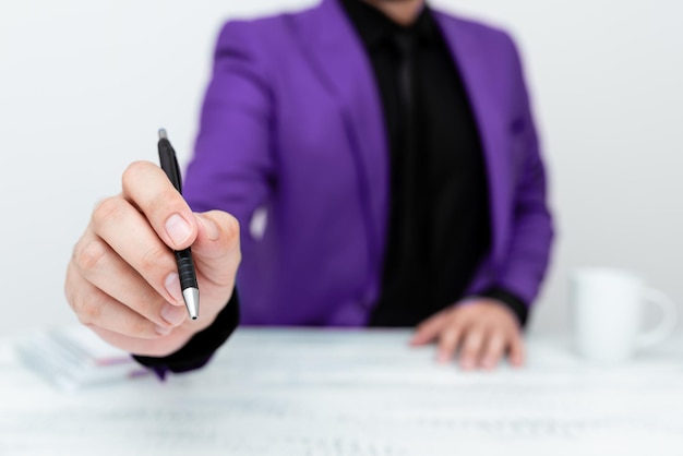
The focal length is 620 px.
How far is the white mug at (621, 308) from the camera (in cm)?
86.1
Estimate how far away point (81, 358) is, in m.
0.770
